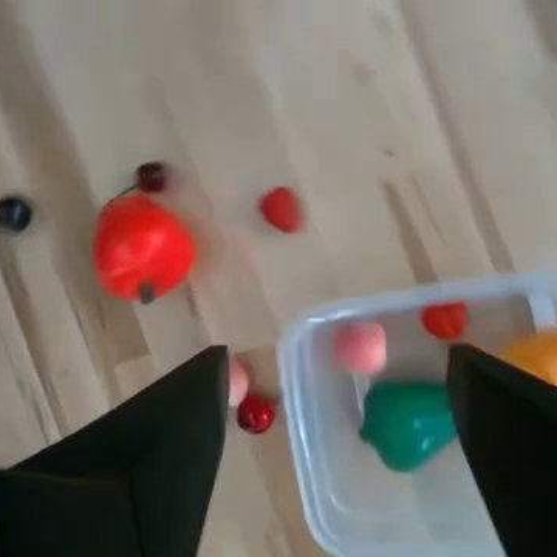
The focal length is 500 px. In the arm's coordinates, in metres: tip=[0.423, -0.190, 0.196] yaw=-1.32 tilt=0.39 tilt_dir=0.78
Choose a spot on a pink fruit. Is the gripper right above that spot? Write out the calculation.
Pink fruit: at (361, 341)
Going straight down, the gripper lands at: (382, 302)
Offset right in the image ≈ -0.011 m
Offset up in the image ≈ -0.020 m
Image right, in the arm's axes = (cos(yaw), sin(yaw)) = (cos(-1.32), sin(-1.32)) = (0.248, -0.969)
Image up, in the arm's axes = (-sin(yaw), cos(yaw)) = (0.969, 0.248)
Move = offset right · image right + offset up · image up = -0.011 · (0.248, -0.969) + (-0.020) · (0.969, 0.248) = (-0.022, 0.006) m
New position = tip + move = (0.423, -0.190) + (-0.022, 0.006) = (0.401, -0.184) m
Length of the move = √((-0.022)² + 0.006²) = 0.023 m
Lined up (within 0.02 m)? 0.023 ≥ 0.02, so no
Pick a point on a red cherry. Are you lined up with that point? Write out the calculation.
Red cherry: at (254, 410)
Going straight down, the gripper lands at: (382, 302)
Offset right in the image ≈ -0.077 m
Offset up in the image ≈ -0.066 m
Image right, in the arm's axes = (cos(yaw), sin(yaw)) = (cos(-1.32), sin(-1.32)) = (0.248, -0.969)
Image up, in the arm's axes = (-sin(yaw), cos(yaw)) = (0.969, 0.248)
Move = offset right · image right + offset up · image up = -0.077 · (0.248, -0.969) + (-0.066) · (0.969, 0.248) = (-0.083, 0.058) m
New position = tip + move = (0.423, -0.190) + (-0.083, 0.058) = (0.340, -0.132) m
Length of the move = √((-0.083)² + 0.058²) = 0.101 m
Lined up (within 0.02 m)? 0.101 ≥ 0.02, so no
